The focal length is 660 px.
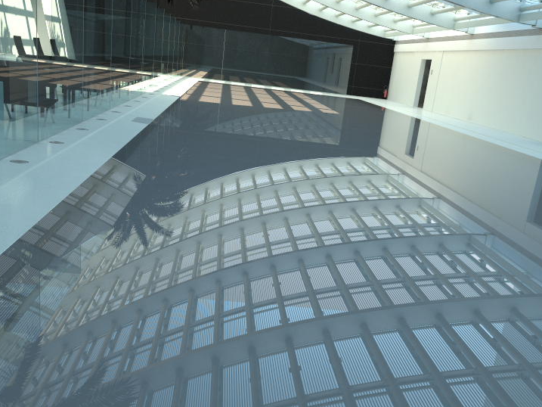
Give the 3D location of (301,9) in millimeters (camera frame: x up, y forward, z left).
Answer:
(10467, 38247, -1661)

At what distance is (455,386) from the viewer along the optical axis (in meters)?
3.13

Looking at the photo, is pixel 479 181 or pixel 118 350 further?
pixel 479 181

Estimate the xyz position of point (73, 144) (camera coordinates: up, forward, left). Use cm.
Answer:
(79, 922, 269)

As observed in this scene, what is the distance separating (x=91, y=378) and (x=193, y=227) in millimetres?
2870

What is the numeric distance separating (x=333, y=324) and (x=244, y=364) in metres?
0.82

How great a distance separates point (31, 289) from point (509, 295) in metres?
3.25

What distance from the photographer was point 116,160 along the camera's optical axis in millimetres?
8467

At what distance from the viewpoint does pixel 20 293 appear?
3.70m

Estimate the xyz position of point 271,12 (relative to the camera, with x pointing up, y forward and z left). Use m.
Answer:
(10.44, 38.74, -0.04)

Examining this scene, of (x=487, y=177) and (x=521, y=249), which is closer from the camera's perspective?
(x=521, y=249)

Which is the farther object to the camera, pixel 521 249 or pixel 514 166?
pixel 514 166

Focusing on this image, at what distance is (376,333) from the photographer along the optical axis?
3.70m

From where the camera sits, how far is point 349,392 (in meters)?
2.95

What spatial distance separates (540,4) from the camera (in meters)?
19.5

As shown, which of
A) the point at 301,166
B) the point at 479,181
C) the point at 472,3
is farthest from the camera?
the point at 472,3

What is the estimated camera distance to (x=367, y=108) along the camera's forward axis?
1111 inches

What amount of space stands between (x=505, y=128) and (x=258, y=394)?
21848mm

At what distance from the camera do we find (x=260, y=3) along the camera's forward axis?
38.6 meters

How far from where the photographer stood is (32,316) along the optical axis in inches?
134

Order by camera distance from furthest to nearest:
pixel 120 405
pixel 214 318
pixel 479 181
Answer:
pixel 479 181
pixel 214 318
pixel 120 405

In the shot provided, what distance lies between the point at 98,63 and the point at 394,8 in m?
16.6

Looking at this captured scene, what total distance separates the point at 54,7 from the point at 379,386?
805 centimetres
